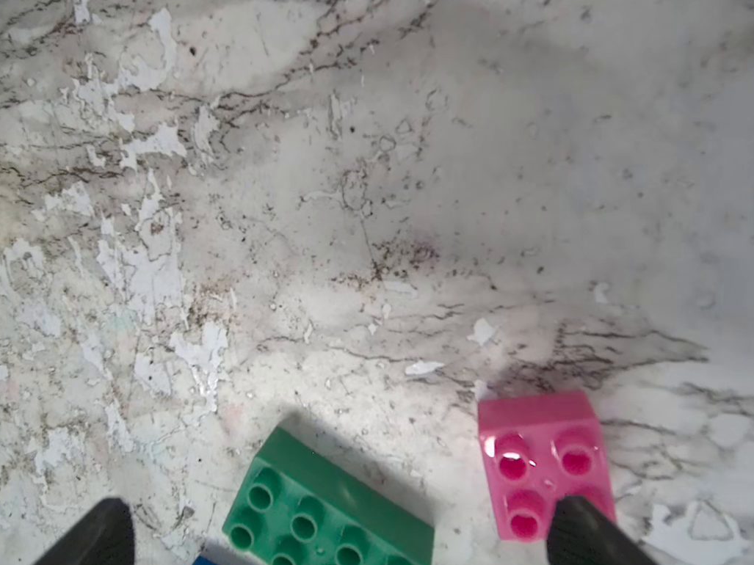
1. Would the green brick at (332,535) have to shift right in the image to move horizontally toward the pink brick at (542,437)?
yes
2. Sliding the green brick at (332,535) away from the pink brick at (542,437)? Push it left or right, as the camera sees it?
left
